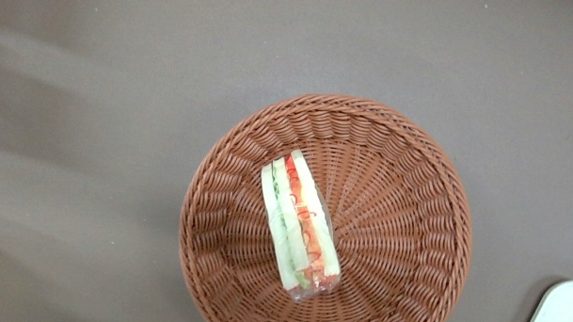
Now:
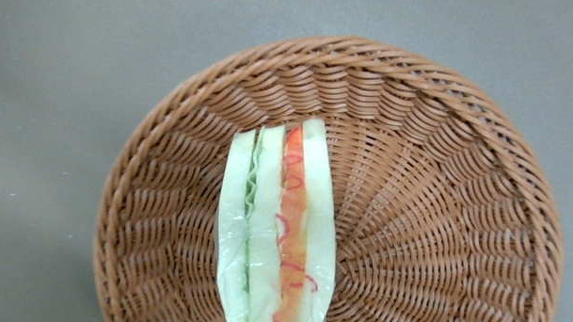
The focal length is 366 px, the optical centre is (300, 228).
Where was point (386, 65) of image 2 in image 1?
[328, 105]
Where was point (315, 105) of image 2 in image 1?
[294, 137]
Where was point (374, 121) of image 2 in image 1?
[333, 138]
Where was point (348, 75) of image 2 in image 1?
[309, 115]
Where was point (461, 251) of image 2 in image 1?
[411, 205]
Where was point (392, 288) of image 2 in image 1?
[373, 239]
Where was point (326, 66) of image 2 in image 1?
[295, 113]
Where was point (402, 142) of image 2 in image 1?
[353, 146]
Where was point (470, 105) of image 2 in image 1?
[382, 114]
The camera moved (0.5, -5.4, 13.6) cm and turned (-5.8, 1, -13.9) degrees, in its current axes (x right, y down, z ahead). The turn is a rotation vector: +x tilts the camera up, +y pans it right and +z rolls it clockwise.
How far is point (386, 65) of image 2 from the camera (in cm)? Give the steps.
Match in image 1: (328, 105)
Lens distortion: small
Without the rotation = (328, 105) rotated by (5.8, -1, 13.9) degrees = (357, 73)
Shift in x = 357 - 386 = -29 px
Pixels from centre = 357 - 300 = 57 px
Depth = (focal length * move right - pixels from centre * move ahead) / shift = (366 * 0.5 - 57 * 13.6) / (-29) = (183 - 775.2) / (-29) = -592.2 / (-29) = 20.4 cm
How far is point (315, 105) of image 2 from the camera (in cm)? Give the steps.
Match in image 1: (294, 137)
Lens distortion: small
Without the rotation = (294, 137) rotated by (5.8, -1, 13.9) degrees = (315, 97)
Shift in y = 97 - 105 = -8 px, too small to triangulate
Depth by eye ≈ 23.8 cm
